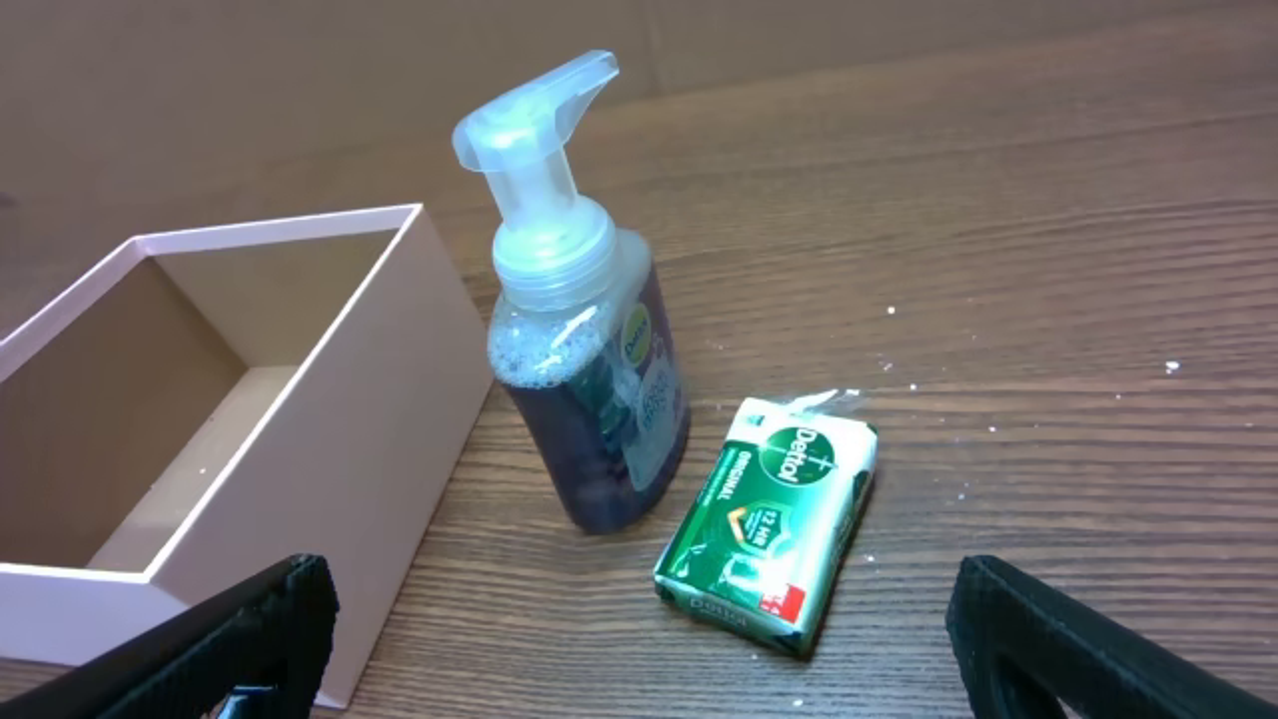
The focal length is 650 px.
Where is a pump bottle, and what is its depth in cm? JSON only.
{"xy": [576, 340], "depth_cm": 21.2}
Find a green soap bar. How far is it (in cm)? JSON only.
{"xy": [777, 522], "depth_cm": 22.6}
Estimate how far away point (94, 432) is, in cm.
32.6
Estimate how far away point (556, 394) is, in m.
0.217
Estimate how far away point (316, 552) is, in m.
0.227
